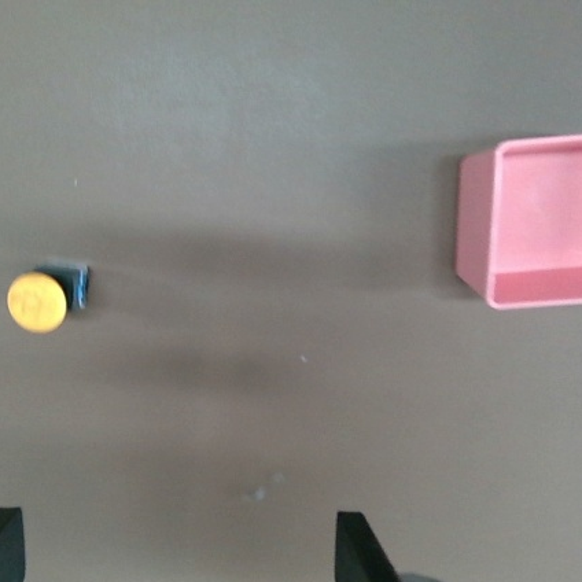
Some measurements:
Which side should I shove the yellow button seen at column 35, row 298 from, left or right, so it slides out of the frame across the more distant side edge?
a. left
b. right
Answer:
a
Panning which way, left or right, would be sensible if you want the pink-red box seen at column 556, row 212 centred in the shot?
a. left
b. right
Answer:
b
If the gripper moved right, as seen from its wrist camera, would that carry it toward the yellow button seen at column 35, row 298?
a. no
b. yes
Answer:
a
